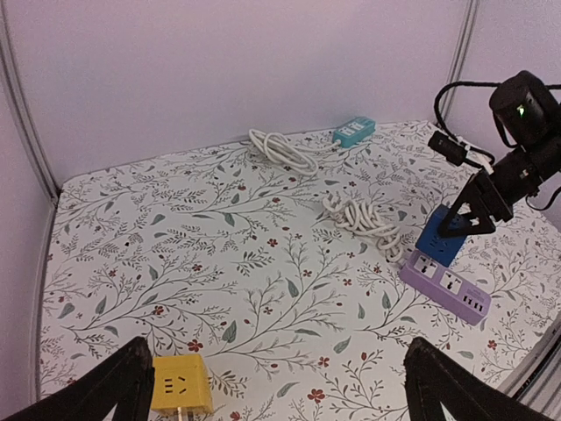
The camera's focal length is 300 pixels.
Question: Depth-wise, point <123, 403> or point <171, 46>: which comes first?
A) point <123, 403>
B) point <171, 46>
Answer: A) point <123, 403>

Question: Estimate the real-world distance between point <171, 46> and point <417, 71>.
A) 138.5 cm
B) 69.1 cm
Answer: B) 69.1 cm

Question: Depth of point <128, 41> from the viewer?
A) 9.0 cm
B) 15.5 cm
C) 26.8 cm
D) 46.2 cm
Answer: D) 46.2 cm

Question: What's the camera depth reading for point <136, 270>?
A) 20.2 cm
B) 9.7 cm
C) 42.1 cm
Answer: C) 42.1 cm

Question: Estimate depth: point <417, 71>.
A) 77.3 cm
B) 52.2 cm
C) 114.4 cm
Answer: A) 77.3 cm

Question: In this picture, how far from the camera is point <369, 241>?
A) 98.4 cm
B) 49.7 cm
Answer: B) 49.7 cm

